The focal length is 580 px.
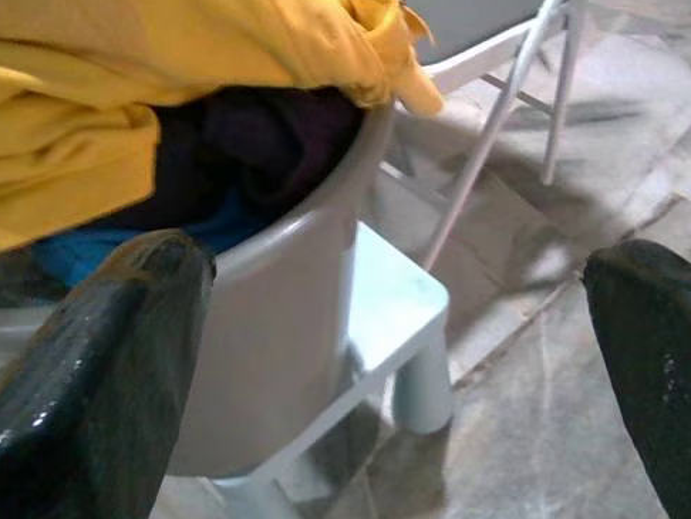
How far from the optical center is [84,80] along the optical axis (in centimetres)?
21.6

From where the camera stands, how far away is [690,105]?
125.6 centimetres

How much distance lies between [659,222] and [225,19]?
1.04 metres

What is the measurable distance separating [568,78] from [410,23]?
634 mm

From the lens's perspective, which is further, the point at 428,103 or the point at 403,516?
the point at 403,516

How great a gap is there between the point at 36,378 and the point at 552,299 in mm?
969

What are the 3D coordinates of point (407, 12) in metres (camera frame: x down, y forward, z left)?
(-0.146, 0.336, -0.036)

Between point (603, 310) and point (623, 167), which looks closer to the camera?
point (603, 310)

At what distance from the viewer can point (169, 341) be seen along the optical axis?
0.274ft

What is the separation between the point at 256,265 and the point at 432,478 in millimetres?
630

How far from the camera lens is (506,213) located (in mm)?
1069

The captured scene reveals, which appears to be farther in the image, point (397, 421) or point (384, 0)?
point (397, 421)

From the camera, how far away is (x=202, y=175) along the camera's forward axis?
0.29m

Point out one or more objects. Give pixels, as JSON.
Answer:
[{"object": "grey basin", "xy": [277, 341]}]

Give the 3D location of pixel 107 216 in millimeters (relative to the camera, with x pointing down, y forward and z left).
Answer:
(-19, 263, 105)

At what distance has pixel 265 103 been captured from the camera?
291 mm

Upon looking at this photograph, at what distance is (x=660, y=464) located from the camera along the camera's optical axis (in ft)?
0.25

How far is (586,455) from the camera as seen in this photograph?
79.4 centimetres
